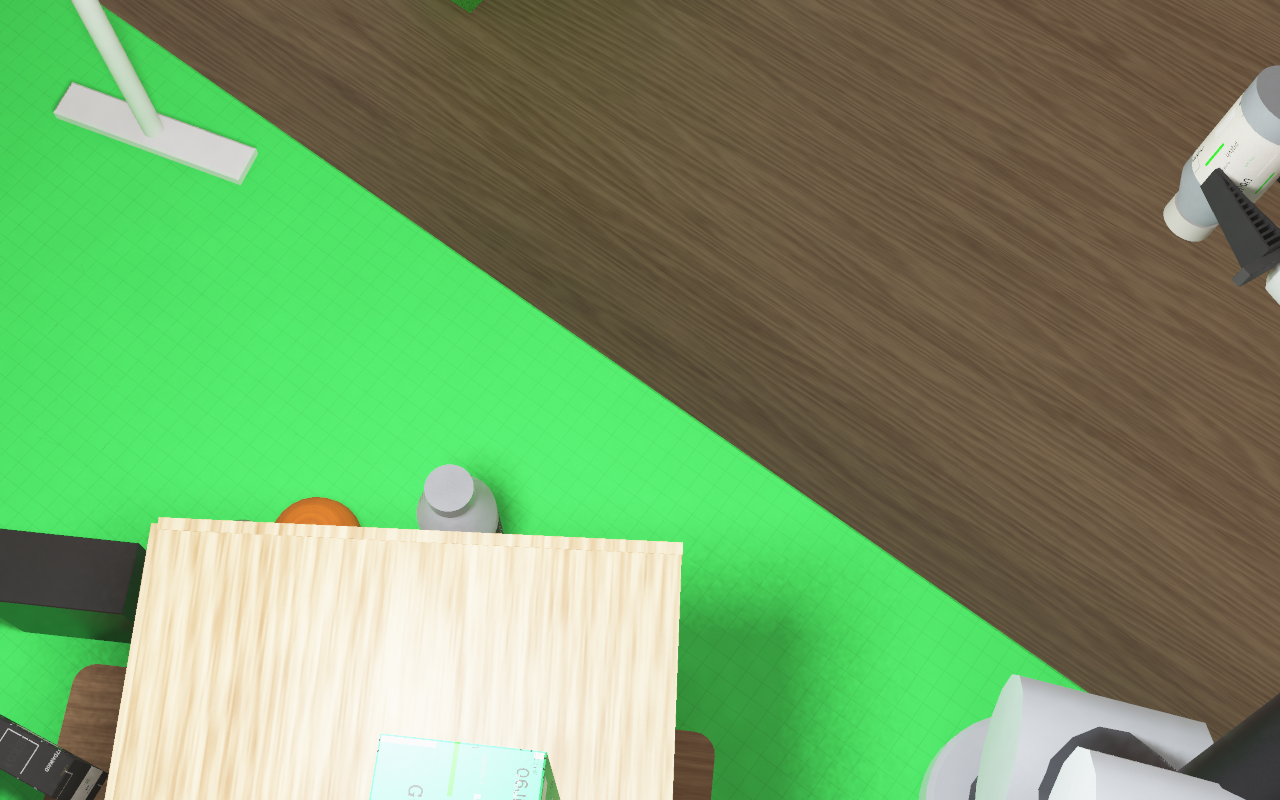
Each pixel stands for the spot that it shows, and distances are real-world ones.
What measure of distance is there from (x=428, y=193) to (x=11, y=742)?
3.875ft

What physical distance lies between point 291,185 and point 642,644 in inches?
22.37

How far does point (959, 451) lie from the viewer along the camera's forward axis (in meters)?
1.900

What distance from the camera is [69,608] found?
0.957m

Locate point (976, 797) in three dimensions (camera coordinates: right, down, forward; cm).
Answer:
(19.4, 22.9, 87.9)

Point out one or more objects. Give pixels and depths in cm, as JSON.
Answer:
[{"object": "box", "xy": [70, 585], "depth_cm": 96.2}]

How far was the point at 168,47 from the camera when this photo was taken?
2098 mm

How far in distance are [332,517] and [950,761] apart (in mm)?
438

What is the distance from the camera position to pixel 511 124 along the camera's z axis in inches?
81.18

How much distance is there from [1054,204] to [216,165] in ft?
4.032

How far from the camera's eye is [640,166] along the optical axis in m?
2.041

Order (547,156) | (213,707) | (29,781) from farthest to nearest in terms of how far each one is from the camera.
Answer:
(547,156) → (29,781) → (213,707)

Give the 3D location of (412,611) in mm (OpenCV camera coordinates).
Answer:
(-115, 107, 774)

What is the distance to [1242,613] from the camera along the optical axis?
1830 mm

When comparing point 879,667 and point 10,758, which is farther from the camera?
point 879,667

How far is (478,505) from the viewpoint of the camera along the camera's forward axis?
0.947m

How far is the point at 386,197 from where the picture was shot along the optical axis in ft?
6.623

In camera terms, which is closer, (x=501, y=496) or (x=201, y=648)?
(x=201, y=648)
